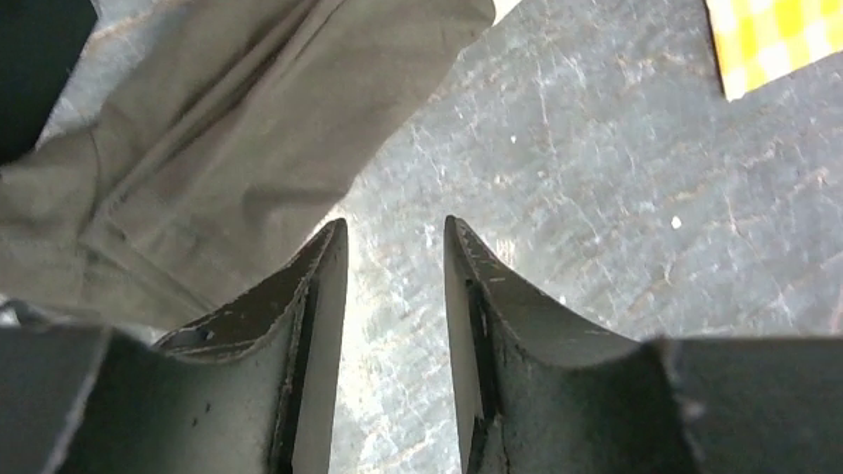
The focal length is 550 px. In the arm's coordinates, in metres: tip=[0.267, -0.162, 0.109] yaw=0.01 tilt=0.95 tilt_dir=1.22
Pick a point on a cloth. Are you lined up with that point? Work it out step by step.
Cloth: pixel (776, 6)
Going straight down, the gripper lands at: (305, 205)
Gap right in the image ≈ 0.321 m
Gap up in the image ≈ 0.118 m
Image right, in the arm's axes = (cos(yaw), sin(yaw)) = (cos(0.01), sin(0.01)) = (1.000, 0.010)
Image up, in the arm's axes = (-sin(yaw), cos(yaw)) = (-0.010, 1.000)
Move = gap right × image right + gap up × image up = 0.321 × (1.000, 0.010) + 0.118 × (-0.010, 1.000) = (0.320, 0.121) m
Target = tip + move = (0.267, -0.162) + (0.320, 0.121) = (0.587, -0.041) m
Length of the move = √(0.320² + 0.121²) = 0.342 m
Lined up (within 0.02 m)? 0.342 ≥ 0.02, so no
